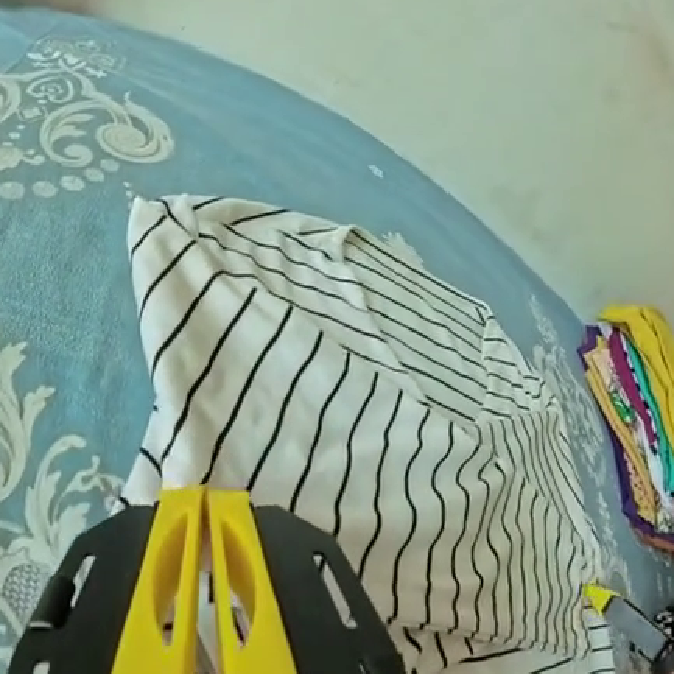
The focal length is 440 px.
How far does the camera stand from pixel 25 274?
283mm

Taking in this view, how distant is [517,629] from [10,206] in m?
0.622

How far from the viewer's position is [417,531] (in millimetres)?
345

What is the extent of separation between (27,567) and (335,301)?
1.276 feet

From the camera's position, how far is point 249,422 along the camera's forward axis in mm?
302

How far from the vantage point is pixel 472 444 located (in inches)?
18.81

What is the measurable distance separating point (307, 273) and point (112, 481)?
12.43 inches

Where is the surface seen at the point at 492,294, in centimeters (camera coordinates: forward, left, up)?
(85.2, -29.4, 9.3)

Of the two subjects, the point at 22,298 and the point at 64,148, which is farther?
the point at 64,148

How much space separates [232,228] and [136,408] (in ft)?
0.767

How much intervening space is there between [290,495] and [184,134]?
1.528 ft

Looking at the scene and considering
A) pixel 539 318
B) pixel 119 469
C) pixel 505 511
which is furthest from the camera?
pixel 539 318

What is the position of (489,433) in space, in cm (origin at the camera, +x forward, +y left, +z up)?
(53.5, -19.2, -10.5)

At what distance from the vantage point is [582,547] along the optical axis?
572 mm

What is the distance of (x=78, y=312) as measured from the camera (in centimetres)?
29.1

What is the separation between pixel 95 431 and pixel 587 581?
661 millimetres

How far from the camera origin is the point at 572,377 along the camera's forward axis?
982 millimetres

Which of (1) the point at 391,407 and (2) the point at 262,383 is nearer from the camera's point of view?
(2) the point at 262,383

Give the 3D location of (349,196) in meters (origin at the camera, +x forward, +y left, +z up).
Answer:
(0.675, -0.026, 0.210)

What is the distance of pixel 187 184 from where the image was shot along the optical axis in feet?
1.517

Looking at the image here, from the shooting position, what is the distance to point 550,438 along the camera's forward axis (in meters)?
0.674

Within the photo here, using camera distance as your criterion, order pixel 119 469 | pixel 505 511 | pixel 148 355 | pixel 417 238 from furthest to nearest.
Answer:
pixel 417 238 → pixel 505 511 → pixel 148 355 → pixel 119 469
